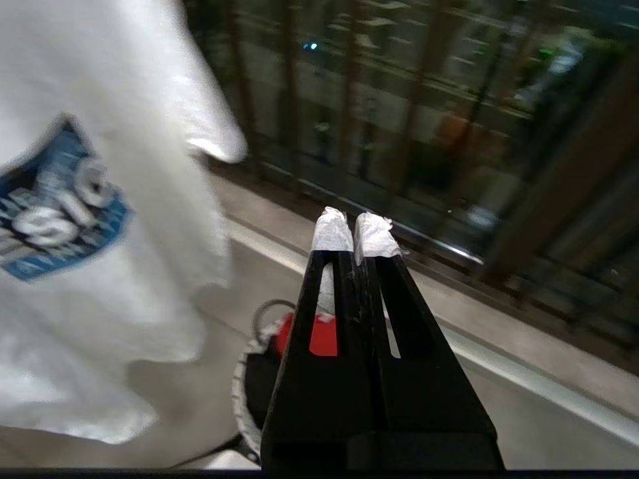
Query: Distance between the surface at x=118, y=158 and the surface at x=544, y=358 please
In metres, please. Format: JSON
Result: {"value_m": 0.962}
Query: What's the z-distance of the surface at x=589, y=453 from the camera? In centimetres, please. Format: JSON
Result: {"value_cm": 109.5}
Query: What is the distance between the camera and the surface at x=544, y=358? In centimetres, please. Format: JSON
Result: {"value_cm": 96.7}
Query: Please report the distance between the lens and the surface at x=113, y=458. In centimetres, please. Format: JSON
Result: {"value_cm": 112.8}
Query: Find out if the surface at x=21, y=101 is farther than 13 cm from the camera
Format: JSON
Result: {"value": true}
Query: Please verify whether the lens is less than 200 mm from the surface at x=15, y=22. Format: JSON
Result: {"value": false}
